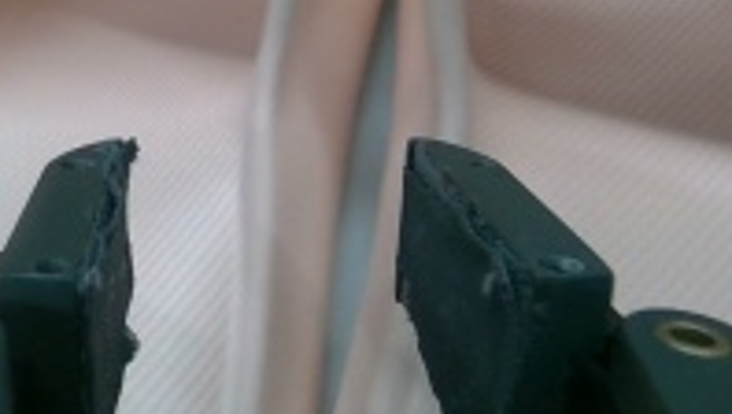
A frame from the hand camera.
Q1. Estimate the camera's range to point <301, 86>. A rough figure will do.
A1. 16 centimeters.

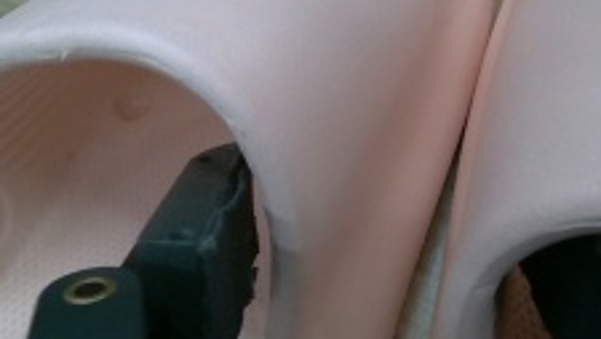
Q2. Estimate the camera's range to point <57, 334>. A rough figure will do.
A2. 6 centimeters.

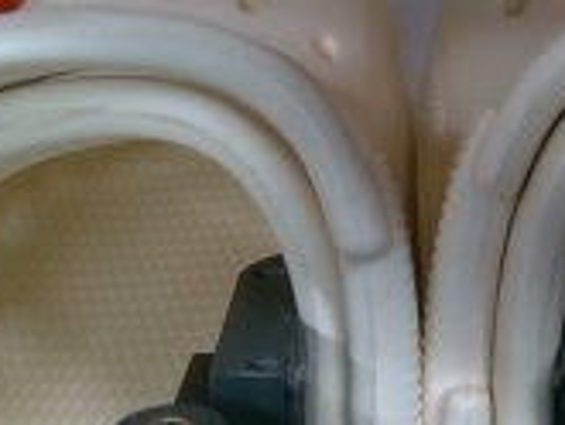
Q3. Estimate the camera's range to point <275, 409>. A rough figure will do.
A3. 8 centimeters.

